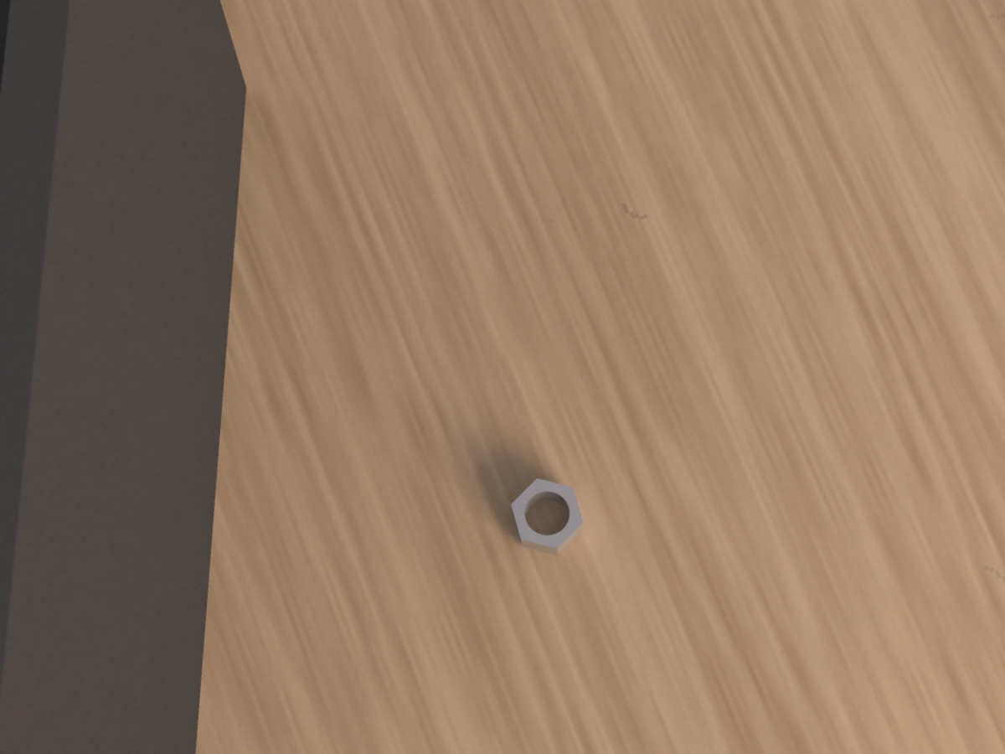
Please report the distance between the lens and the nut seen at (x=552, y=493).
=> 48.3 cm.
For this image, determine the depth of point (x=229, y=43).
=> 48.7 cm.
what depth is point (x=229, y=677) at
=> 47.9 cm.
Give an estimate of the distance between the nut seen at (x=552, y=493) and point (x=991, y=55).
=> 13.4 cm.
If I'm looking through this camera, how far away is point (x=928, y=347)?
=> 49.6 cm.
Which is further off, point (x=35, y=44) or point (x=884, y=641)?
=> Point (x=884, y=641).
